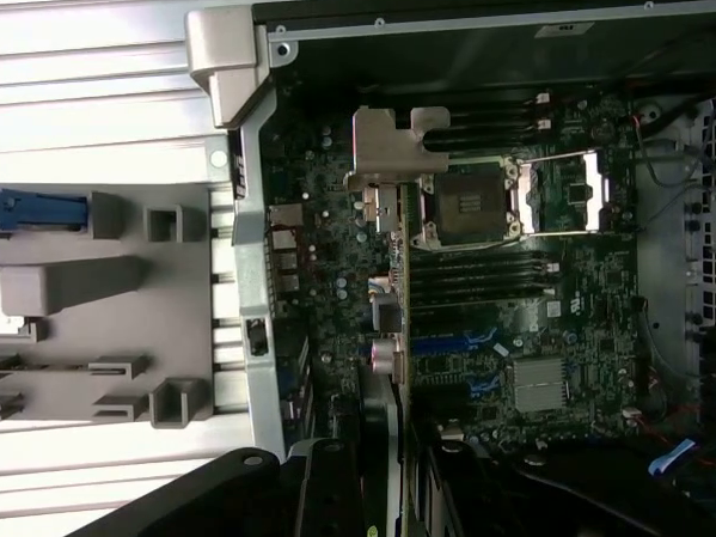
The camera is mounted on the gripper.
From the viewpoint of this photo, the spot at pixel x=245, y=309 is 245 millimeters away.
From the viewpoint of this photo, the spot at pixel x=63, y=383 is 409 millimeters away.
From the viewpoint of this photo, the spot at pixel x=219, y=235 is 409 millimeters away.
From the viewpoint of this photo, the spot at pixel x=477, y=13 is 238 millimeters away.
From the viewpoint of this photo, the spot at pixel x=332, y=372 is 401 millimeters away.
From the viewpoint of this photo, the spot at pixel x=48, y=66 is 395 millimeters away.
